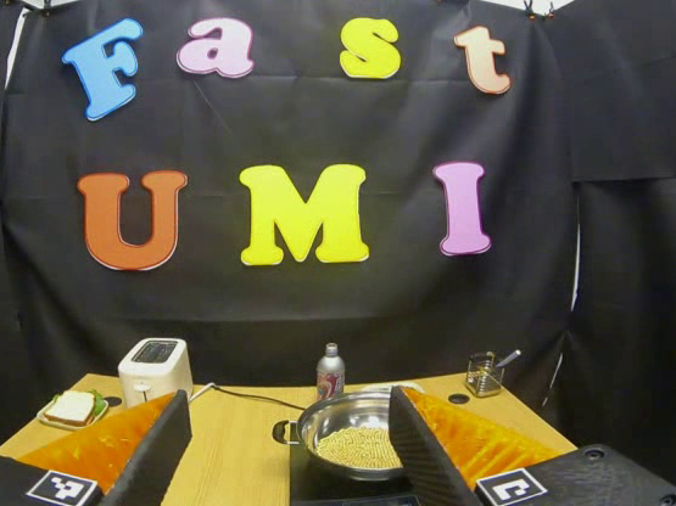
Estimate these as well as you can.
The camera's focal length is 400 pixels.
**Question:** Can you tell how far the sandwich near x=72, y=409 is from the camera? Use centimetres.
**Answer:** It's about 62.7 centimetres away.

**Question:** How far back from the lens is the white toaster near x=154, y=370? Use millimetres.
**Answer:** The camera is 671 millimetres from the white toaster near x=154, y=370.

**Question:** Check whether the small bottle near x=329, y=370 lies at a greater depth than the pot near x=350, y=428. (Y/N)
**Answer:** Y

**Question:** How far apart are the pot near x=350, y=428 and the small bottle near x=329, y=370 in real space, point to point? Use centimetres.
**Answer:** Approximately 15.0 centimetres.

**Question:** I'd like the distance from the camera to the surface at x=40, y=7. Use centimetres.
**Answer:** Estimated at 72.2 centimetres.

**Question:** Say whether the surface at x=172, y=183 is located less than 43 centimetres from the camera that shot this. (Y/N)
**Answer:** N

